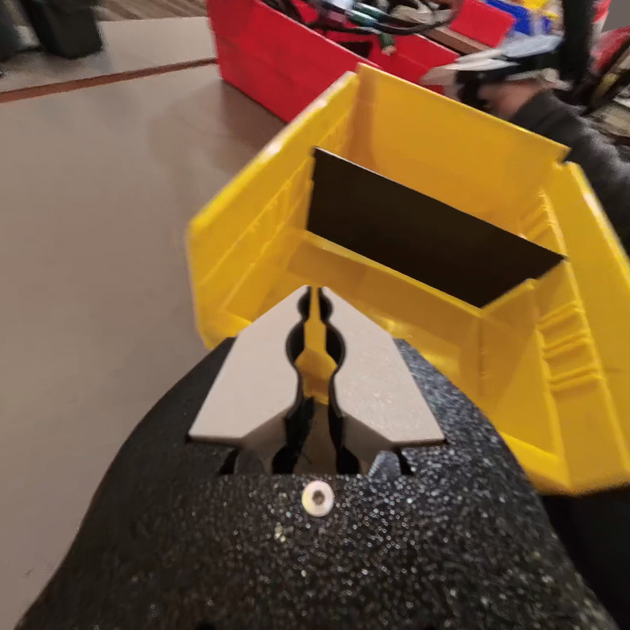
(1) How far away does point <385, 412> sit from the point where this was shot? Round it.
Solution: Roughly 7 cm.
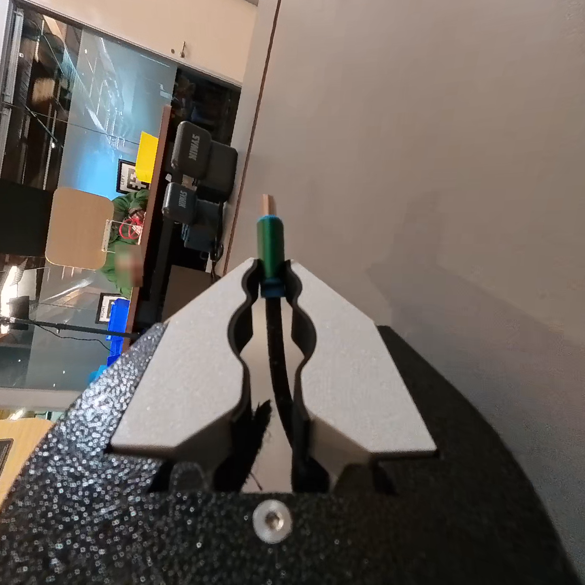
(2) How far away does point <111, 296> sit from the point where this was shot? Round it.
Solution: Roughly 241 cm.
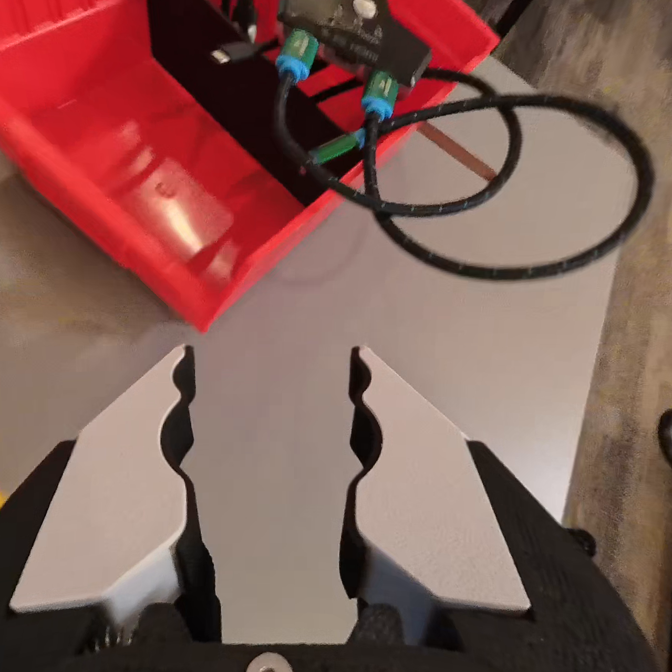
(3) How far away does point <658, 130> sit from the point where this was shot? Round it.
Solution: Roughly 234 cm.
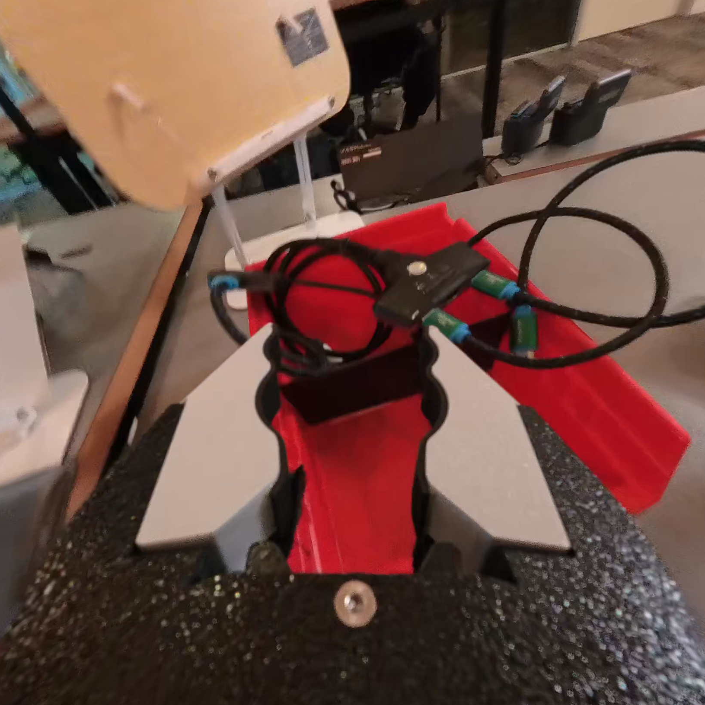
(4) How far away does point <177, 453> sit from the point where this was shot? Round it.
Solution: Roughly 8 cm.
